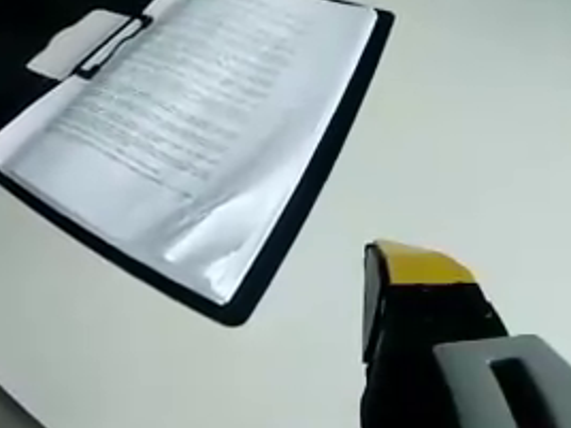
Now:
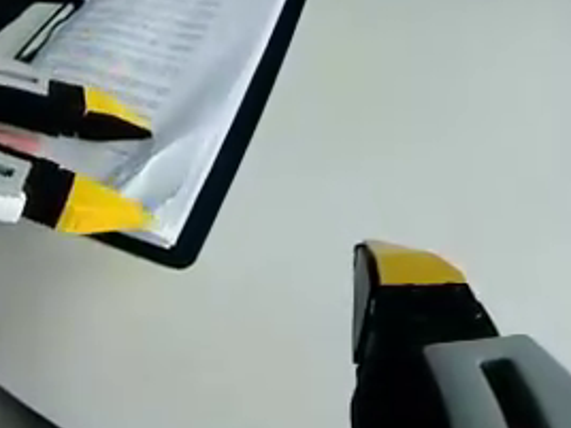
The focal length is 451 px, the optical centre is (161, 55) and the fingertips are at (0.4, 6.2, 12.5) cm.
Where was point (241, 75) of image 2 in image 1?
[311, 133]
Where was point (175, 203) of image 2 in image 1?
[237, 258]
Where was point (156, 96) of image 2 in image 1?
[224, 141]
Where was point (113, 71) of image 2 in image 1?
[181, 106]
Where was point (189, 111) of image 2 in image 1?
[257, 163]
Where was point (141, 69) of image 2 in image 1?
[210, 108]
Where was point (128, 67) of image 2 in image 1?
[197, 104]
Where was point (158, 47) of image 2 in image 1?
[229, 88]
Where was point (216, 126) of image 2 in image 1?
[282, 184]
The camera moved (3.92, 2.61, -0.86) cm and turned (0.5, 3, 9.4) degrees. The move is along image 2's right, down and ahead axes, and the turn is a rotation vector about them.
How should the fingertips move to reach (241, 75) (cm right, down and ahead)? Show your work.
Same point in image 1: (311, 133)
Lens distortion: too large to triangulate
Depth ≈ 30.3 cm
Right of the camera = (x − centre x) × depth / focal length = (241 − 161) × 30.3 / 451 = 5.4 cm
Down from the camera = (y − centre y) × depth / focal length = (75 − 55) × 30.3 / 451 = 1.3 cm
Offset = (right, down, depth) − fingertips = (5.4, 1.3, 30.3) − (0.4, 6.2, 12.5) = (5.0, -4.9, 17.8) cm
Would the fingertips close on that exact spot? no
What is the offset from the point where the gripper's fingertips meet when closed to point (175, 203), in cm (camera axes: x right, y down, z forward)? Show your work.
Same point in image 1: (237, 258)
Lens distortion: too large to triangulate
Depth ≈ 23.5 cm
Right of the camera ≈ 0.8 cm
Down from the camera ≈ 8.0 cm
Offset = (right, down, depth) − fingertips = (0.8, 8.0, 23.5) − (0.4, 6.2, 12.5) = (0.4, 1.8, 11.0) cm
Would the fingertips close on that exact spot? no
